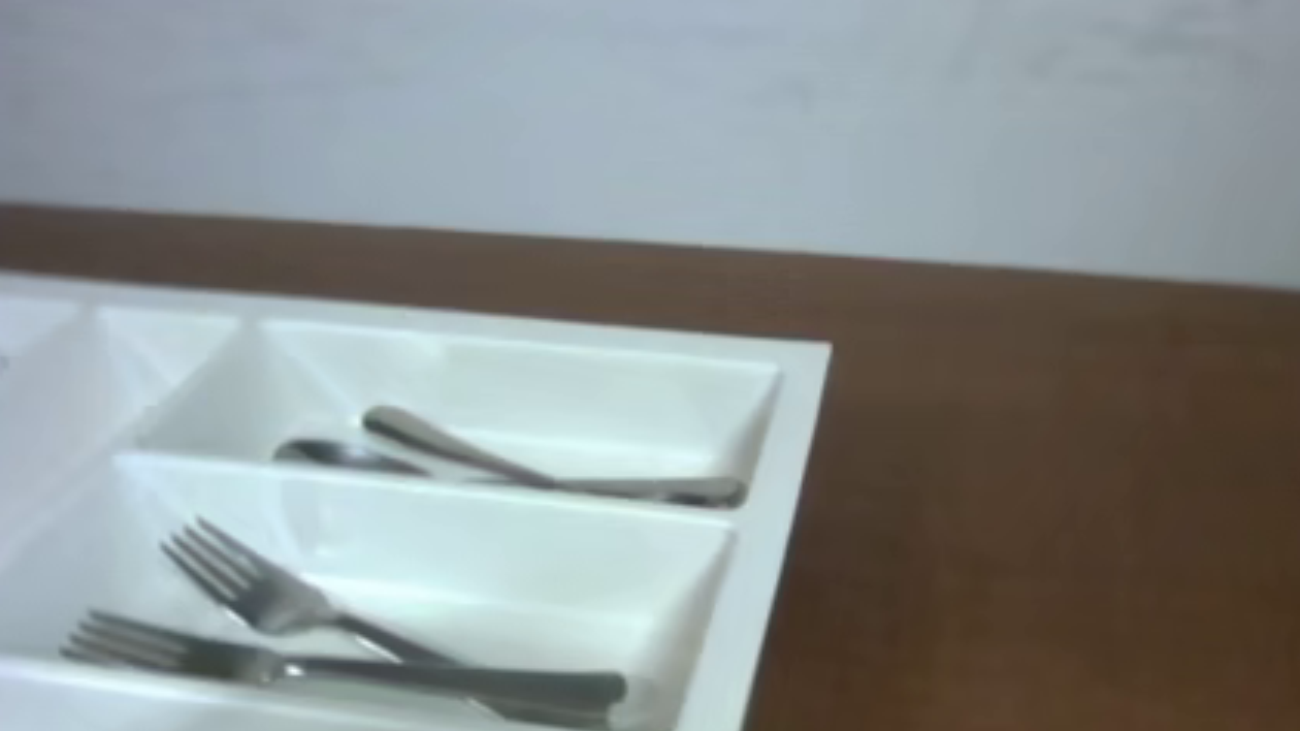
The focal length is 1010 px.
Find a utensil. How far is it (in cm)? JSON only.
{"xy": [125, 642], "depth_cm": 35.7}
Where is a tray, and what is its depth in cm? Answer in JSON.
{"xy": [54, 413], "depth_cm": 44.7}
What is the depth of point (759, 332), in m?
0.550
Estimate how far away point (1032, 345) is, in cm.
54.1
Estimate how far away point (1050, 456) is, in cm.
46.4
